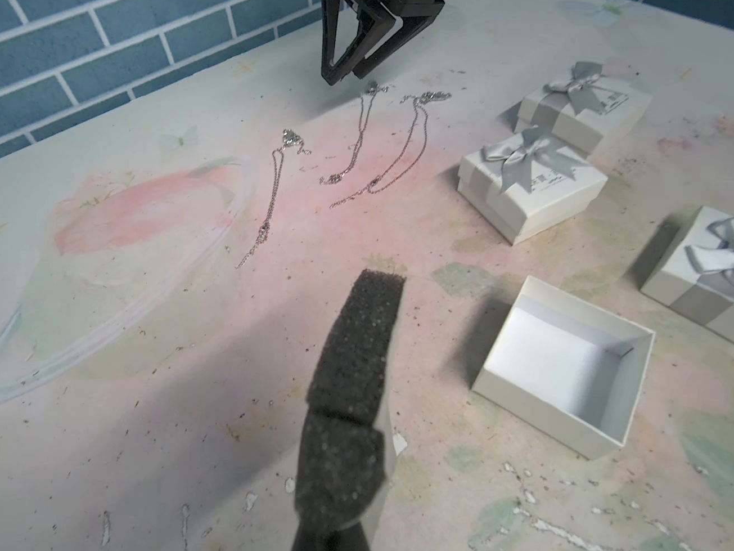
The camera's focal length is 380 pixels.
> If I'm looking through this camera, how far away is point (636, 336), in cm?
23.3 cm
> How far does point (481, 226) lie from the point of view of this shot, in cm?
31.1 cm
> what depth is point (273, 379) at
(Unit: cm)
23.6 cm
> How far does point (520, 516) lie from the point of view of this shot, in cm?
20.0 cm
> For the log: distance between point (636, 336) and point (184, 67), in cm?
53.9 cm
